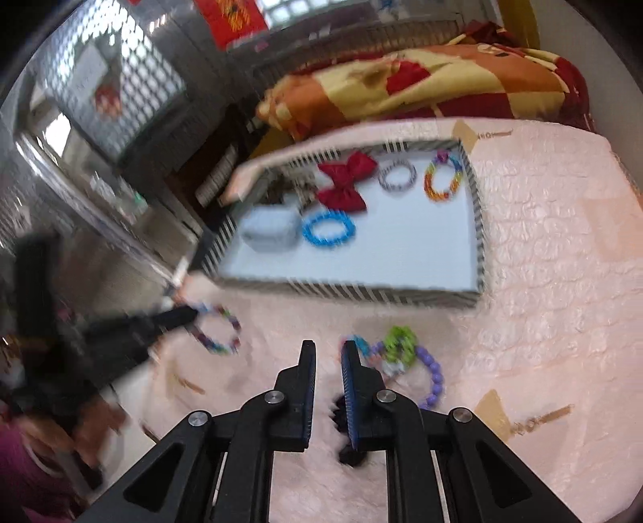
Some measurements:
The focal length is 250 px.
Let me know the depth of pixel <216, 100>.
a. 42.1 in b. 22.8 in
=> b. 22.8 in
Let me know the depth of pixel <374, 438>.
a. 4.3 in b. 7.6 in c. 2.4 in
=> c. 2.4 in
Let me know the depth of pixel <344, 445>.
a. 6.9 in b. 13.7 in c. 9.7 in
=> a. 6.9 in
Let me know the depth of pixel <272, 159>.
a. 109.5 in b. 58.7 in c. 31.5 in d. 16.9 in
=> d. 16.9 in
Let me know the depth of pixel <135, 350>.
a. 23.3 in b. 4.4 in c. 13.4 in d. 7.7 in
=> b. 4.4 in
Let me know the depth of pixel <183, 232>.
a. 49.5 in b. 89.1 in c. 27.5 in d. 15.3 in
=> a. 49.5 in
